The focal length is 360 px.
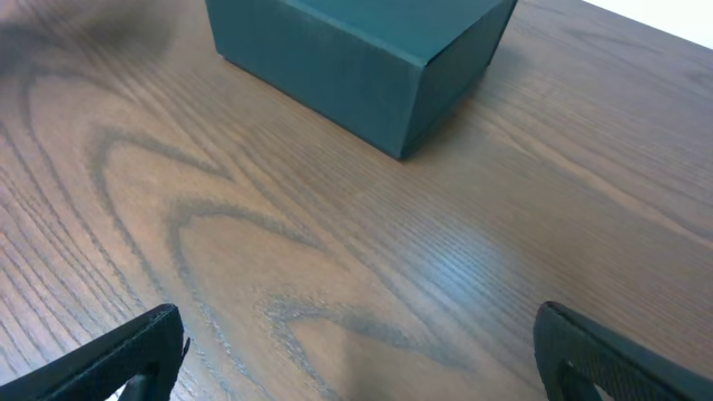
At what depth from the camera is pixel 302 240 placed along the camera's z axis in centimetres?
23.5

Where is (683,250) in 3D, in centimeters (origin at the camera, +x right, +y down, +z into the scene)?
(23.8, 3.7, 25.8)

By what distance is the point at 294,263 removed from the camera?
0.224 metres

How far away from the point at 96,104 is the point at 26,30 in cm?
13.7

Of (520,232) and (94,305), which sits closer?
(94,305)

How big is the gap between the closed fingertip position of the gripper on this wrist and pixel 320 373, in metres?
0.112

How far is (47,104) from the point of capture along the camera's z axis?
0.933 ft

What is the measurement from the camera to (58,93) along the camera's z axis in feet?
0.961

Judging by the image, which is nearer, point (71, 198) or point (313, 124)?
point (71, 198)

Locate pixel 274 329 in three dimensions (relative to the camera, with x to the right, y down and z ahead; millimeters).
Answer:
(-44, 72, 200)

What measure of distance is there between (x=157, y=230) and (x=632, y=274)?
0.315m

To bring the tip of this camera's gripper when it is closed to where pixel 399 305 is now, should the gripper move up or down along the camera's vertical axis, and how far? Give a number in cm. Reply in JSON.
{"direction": "down", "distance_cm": 2.9}

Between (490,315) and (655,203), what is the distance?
0.182m

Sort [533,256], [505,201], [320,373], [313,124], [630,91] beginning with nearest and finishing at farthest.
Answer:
[320,373] < [533,256] < [505,201] < [313,124] < [630,91]

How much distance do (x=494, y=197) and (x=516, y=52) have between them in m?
0.217

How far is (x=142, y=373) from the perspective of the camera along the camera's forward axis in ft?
0.268

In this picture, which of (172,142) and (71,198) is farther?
(172,142)

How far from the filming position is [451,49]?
235 millimetres

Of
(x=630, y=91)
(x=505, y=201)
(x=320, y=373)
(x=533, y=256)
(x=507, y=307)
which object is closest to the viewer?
(x=320, y=373)

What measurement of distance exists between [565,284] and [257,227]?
0.668 ft

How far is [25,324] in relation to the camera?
0.190 m

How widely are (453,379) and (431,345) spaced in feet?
0.065

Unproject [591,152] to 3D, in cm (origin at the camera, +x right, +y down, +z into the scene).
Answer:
(20.6, -4.0, 31.1)

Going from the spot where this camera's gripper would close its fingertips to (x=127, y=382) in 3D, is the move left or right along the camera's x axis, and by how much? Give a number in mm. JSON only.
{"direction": "left", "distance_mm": 48}

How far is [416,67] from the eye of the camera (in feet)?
0.707

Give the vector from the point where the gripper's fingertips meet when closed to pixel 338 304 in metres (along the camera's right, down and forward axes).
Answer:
(-0.009, 0.027, 0.117)

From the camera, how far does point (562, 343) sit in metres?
0.083
